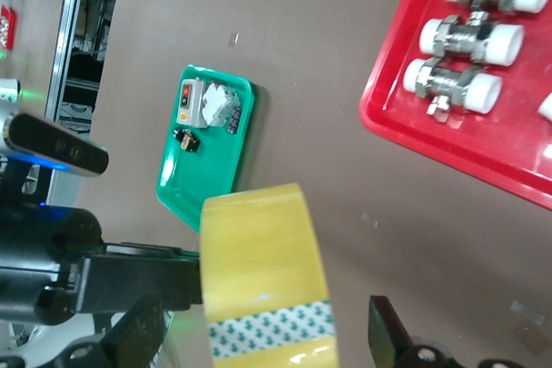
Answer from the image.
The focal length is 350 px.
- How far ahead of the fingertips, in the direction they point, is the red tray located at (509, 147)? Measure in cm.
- 23.6 cm.
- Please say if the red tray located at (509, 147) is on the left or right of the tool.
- Right.
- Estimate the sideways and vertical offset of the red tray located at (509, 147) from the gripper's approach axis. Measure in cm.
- Right: 25.8 cm, up: 6.5 cm.
